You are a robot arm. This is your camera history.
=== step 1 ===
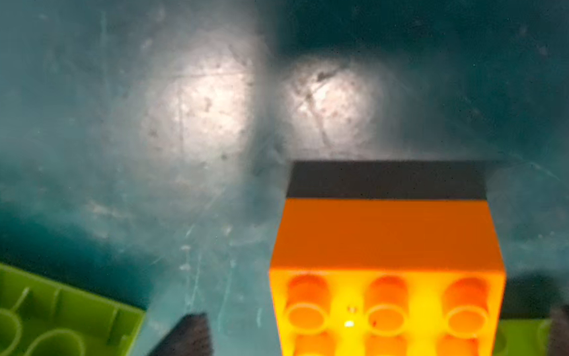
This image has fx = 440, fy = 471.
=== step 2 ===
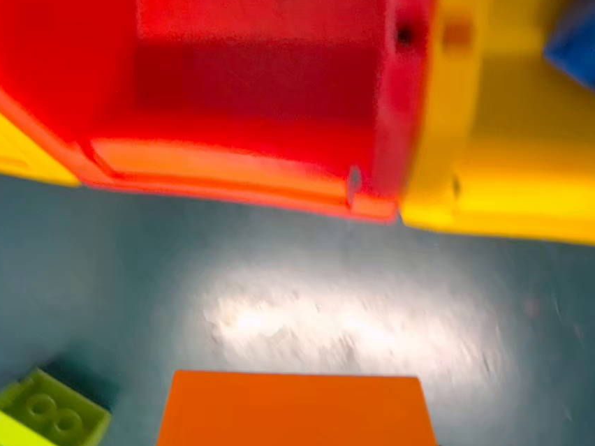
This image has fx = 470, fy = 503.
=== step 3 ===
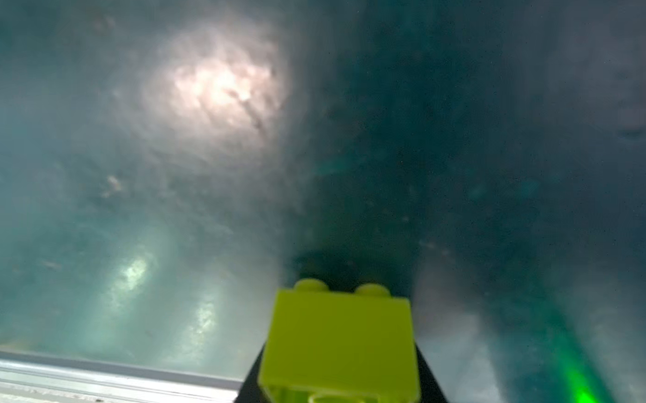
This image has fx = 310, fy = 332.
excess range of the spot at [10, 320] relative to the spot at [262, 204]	3 in
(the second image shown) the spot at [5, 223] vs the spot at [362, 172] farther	the spot at [5, 223]
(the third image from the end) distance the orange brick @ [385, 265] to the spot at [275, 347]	3 in
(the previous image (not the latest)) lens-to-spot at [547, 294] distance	8 in
